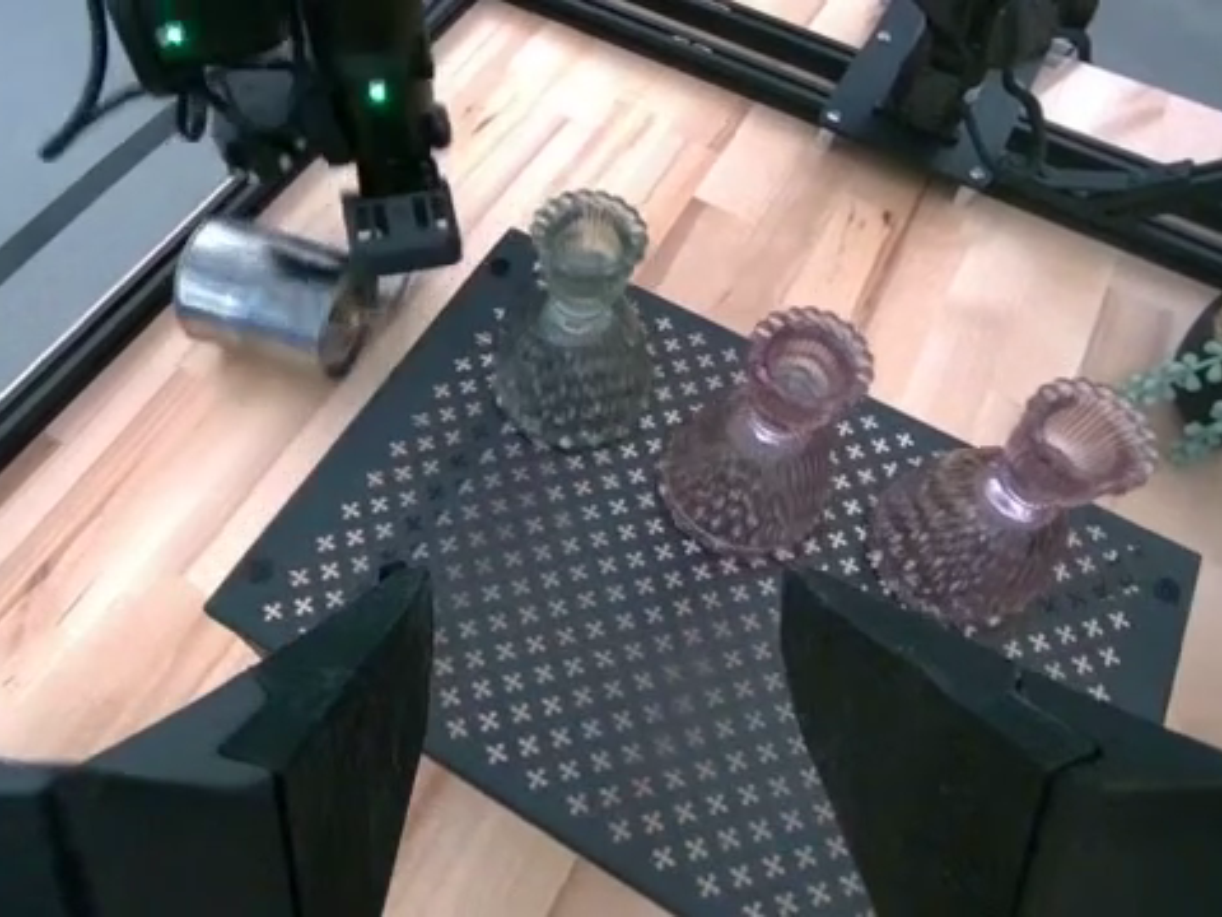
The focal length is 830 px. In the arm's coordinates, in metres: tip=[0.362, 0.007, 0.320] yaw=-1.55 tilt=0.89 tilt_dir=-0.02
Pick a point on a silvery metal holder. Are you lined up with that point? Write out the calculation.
Silvery metal holder: at (273, 296)
Going straight down, the gripper lands at: (539, 820)
Error right in the picture ≈ -0.139 m
Error up in the picture ≈ 0.258 m
Picture right, in the arm's axes = (cos(yaw), sin(yaw)) = (cos(-1.55), sin(-1.55)) = (0.021, -1.000)
Picture up, in the arm's axes = (-sin(yaw), cos(yaw)) = (1.000, 0.021)
Move = error right * picture right + error up * picture up = -0.139 * (0.021, -1.000) + 0.258 * (1.000, 0.021) = (0.255, 0.144) m
New position = tip + move = (0.362, 0.007) + (0.255, 0.144) = (0.617, 0.151) m
Length of the move = sqrt(0.255^2 + 0.144^2) = 0.293 m
Lined up (within 0.02 m)? 0.293 >= 0.02, so no
